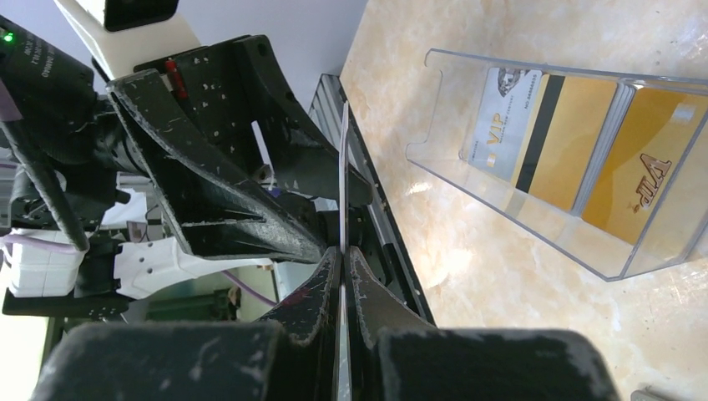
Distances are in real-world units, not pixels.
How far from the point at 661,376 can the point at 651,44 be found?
0.19 m

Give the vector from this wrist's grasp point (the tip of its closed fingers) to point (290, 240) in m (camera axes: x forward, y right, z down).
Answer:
(0.030, -0.027, -0.002)

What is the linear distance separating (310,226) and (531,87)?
0.20m

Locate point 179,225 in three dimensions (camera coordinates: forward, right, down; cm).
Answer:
(19.1, -9.3, 1.2)

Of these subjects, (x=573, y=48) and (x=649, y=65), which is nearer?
(x=649, y=65)

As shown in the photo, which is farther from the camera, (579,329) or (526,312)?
(526,312)

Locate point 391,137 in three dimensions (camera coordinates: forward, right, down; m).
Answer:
(0.469, 0.048, -0.085)

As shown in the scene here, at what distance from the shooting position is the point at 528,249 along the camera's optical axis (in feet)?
0.94

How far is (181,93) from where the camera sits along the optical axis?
0.607 feet

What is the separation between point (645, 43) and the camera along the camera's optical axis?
0.21 metres

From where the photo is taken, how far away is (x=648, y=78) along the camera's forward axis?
209 millimetres

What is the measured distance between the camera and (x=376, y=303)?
0.287 ft

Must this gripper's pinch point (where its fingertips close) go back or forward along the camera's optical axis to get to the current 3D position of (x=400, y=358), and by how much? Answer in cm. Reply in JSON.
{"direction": "back", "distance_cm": 11.8}

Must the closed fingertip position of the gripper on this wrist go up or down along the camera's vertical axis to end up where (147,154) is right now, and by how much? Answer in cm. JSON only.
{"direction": "up", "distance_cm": 4.4}

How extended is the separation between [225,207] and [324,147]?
0.214 ft

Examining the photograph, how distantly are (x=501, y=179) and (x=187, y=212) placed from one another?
245mm

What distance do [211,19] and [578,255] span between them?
0.57 metres

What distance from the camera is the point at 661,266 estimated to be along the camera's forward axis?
0.675 ft

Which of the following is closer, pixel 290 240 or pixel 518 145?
pixel 290 240

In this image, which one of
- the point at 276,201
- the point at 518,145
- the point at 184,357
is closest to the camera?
the point at 184,357

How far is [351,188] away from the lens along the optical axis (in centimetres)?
21.5

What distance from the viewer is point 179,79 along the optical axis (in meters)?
0.18

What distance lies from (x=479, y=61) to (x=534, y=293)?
8.14 inches

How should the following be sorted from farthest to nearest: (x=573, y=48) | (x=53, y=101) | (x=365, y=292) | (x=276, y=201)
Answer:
(x=573, y=48) > (x=53, y=101) > (x=276, y=201) > (x=365, y=292)

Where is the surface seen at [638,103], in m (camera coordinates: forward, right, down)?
(0.207, 0.165, -0.058)

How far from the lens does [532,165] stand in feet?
0.89

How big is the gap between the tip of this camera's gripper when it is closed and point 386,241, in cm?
34.5
